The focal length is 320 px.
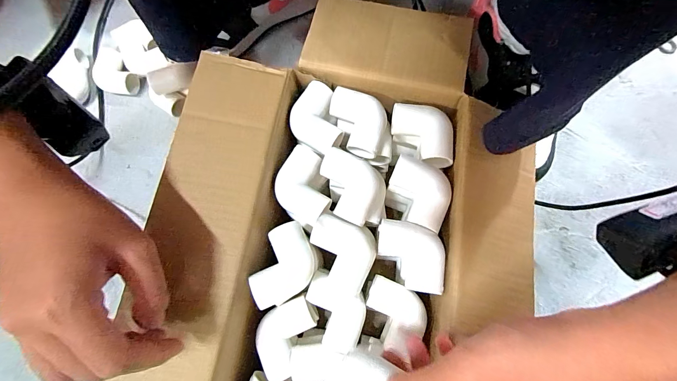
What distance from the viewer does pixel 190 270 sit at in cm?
24.3

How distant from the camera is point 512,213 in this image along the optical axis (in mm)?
272

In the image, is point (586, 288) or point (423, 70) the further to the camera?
point (586, 288)

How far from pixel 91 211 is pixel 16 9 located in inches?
21.95

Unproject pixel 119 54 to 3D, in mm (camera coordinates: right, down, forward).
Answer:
(-299, -186, 437)

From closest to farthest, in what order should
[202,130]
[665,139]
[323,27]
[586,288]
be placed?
[202,130], [323,27], [586,288], [665,139]

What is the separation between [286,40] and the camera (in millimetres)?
459

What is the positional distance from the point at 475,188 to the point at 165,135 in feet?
1.293

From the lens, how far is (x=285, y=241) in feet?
0.898

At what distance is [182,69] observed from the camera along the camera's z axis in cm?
40.4

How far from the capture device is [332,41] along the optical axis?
29.7 cm

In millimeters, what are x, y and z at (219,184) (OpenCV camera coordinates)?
(-97, -5, 263)

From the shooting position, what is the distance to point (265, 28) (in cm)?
44.9

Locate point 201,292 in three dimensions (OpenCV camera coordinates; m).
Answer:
(-0.103, 0.076, 0.241)

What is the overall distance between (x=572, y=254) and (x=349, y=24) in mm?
354

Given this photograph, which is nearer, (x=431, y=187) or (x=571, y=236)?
(x=431, y=187)

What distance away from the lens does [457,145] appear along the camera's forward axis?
0.280 metres

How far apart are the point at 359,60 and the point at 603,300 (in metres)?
0.367

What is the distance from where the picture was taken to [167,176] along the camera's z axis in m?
0.260

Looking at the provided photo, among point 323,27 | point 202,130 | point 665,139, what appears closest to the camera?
point 202,130

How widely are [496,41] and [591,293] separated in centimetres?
29.8

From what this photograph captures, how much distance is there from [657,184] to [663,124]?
9.9 cm

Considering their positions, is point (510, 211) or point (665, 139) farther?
point (665, 139)
